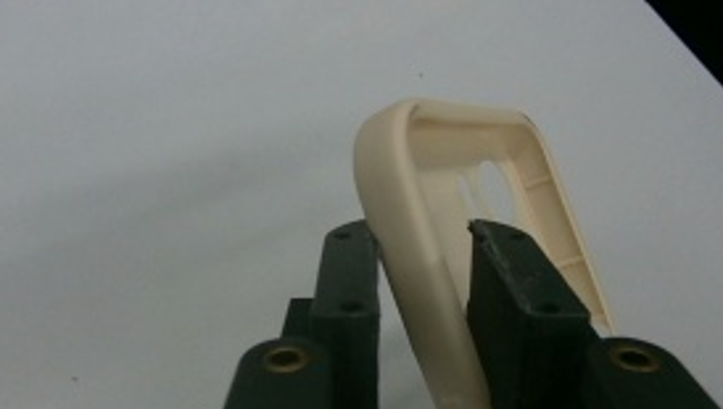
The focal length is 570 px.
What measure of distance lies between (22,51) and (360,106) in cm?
13.8

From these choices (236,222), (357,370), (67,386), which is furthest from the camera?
(236,222)

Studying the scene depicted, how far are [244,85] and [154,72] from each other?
1.45 inches

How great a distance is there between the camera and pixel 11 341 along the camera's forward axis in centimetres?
17.3

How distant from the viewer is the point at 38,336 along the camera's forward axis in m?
0.176

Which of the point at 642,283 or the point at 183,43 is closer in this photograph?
the point at 183,43

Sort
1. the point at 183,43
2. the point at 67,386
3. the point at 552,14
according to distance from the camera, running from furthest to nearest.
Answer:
1. the point at 552,14
2. the point at 183,43
3. the point at 67,386

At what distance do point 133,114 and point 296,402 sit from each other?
0.634ft

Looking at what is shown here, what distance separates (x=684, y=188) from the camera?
1.063 ft

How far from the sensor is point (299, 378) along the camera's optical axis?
0.215 ft

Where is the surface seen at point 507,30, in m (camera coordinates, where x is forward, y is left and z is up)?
(0.342, -0.087, 0.103)

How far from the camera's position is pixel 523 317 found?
73mm

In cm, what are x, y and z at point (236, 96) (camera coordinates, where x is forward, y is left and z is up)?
(24.9, 5.3, 4.6)

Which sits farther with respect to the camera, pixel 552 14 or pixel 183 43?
pixel 552 14

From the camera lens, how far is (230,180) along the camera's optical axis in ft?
0.746

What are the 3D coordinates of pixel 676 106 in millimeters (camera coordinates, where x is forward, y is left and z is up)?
(363, -202, 63)

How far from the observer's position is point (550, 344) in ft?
0.240

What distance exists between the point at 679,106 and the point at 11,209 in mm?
369

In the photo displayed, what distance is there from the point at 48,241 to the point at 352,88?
0.146m

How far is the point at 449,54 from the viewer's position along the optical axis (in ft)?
1.026

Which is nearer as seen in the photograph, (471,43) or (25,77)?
(25,77)

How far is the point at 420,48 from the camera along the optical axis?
30.7 cm
